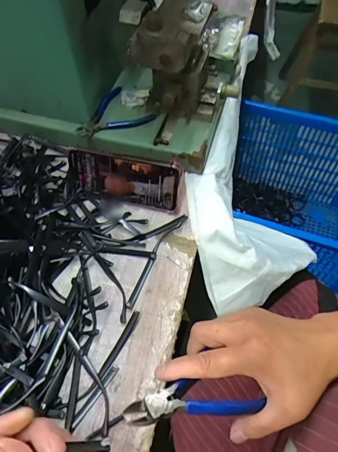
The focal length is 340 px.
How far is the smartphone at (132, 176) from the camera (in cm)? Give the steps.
Opposite edges: (69, 171), (178, 189)
True size across the line of sight ≈ 15.7 cm
Size in pixels = √((178 − 69)² + (189 − 171)²) = 110 px
Distance from the camera = focal length × true size ÷ size in pixels = 340 × 15.7 ÷ 110 = 48.5 cm
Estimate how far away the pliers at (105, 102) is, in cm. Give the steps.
Opposite edges: (120, 86), (79, 134)
True size across the line of sight ≈ 10.1 cm
Size in pixels = √((120 − 79)² + (134 − 86)²) = 63 px
Distance from the camera = focal length × true size ÷ size in pixels = 340 × 10.1 ÷ 63 = 54.5 cm
